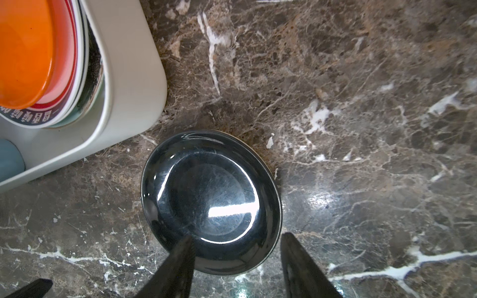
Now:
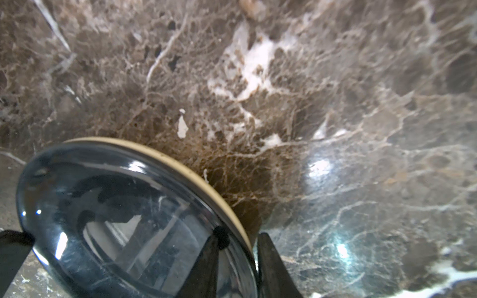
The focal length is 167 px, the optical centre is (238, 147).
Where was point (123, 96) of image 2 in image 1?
[241, 121]
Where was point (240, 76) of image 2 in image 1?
[309, 122]
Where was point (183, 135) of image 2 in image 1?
[269, 147]
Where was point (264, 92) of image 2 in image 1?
[320, 132]
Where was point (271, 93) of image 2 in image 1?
[323, 133]
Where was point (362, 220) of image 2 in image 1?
[366, 212]
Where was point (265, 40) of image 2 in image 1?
[325, 109]
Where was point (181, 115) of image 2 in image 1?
[271, 136]
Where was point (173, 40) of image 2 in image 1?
[277, 100]
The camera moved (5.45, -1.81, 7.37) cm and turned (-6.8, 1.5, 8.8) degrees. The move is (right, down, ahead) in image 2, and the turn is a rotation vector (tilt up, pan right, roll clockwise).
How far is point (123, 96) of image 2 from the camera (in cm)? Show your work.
In image 1: (241, 121)
Lens distortion: small
Corrected for the turn = (241, 121) rotated by (6.8, -1.5, -8.8) degrees = (231, 100)
Disparity in x = 231 - 123 = 108 px
Pixels from centre = 231 - 238 = -7 px
Depth = (focal length × move right - pixels from centre × move ahead) / disparity = (167 × 5.45 - (-7) × 7.37) / 108 = (910.15 - (-51.59)) / 108 = 961.74 / 108 = 8.9 cm
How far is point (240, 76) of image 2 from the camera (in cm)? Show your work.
In image 1: (309, 122)
Lens distortion: small
Corrected for the turn = (309, 122) rotated by (6.8, -1.5, -8.8) degrees = (300, 91)
Disparity in x = 300 - 240 = 60 px
Pixels from centre = 300 - 238 = 62 px
Depth = (focal length × move right - pixels from centre × move ahead) / disparity = (167 × 5.45 - 62 × 7.37) / 60 = (910.15 - 456.94) / 60 = 453.21 / 60 = 7.6 cm
